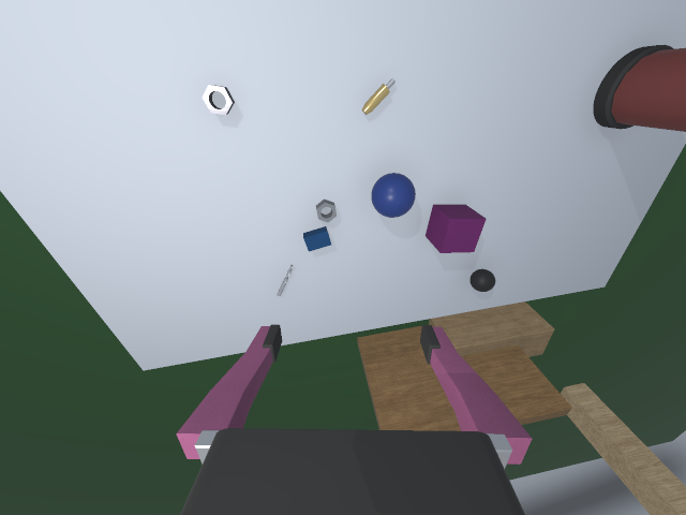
[INFO] the block @ (316, 238) distance to camera: 38.4cm.
[INFO] the plug @ (377, 97) distance from viewpoint: 30.5cm.
[INFO] sensor-to-pixel (108, 200) distance: 33.0cm.
[INFO] camera range to the nut @ (329, 215): 37.8cm.
[INFO] the ball @ (392, 195) observed depth: 32.6cm.
